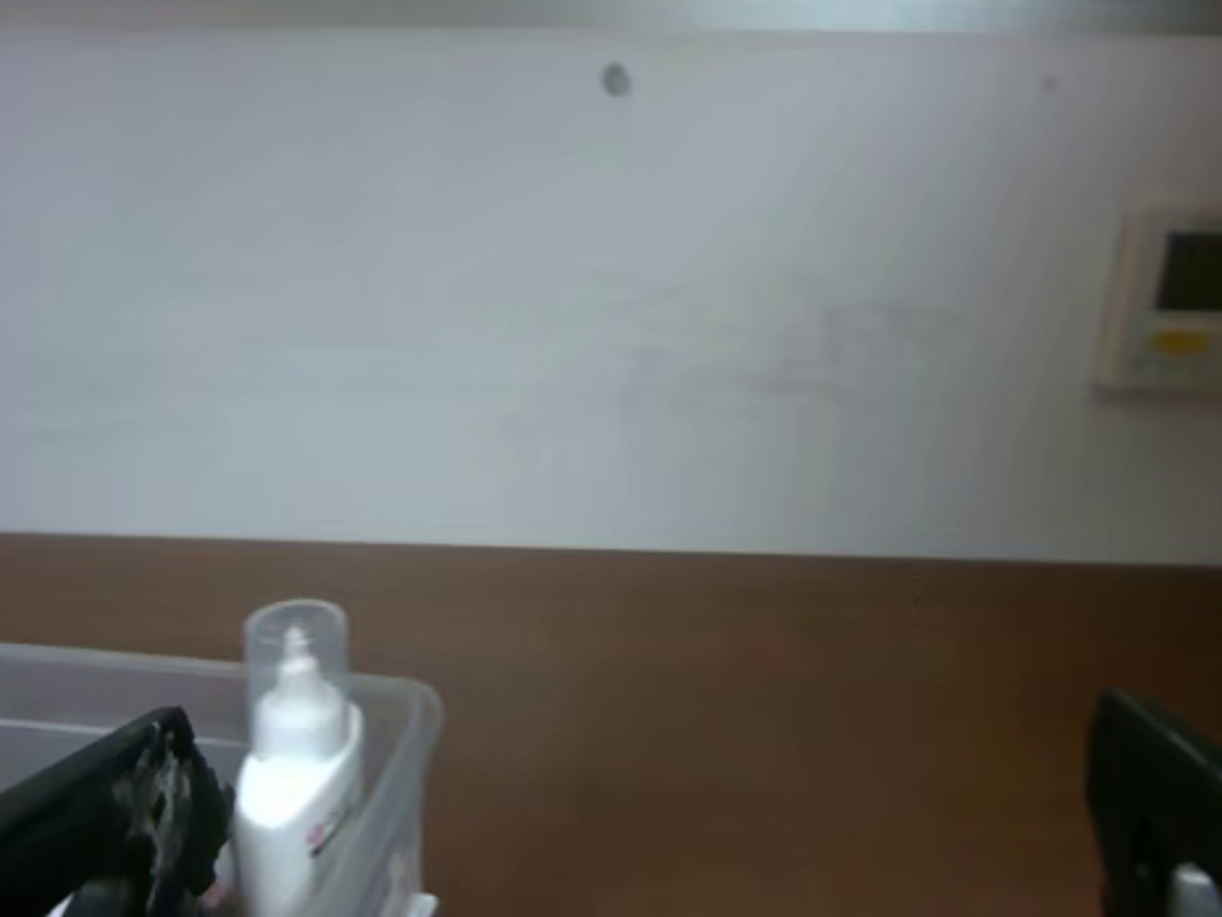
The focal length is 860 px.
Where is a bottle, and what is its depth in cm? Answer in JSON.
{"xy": [298, 781], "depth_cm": 26.0}
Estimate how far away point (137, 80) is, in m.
0.566
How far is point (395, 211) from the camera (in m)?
0.587
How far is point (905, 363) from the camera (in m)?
0.605
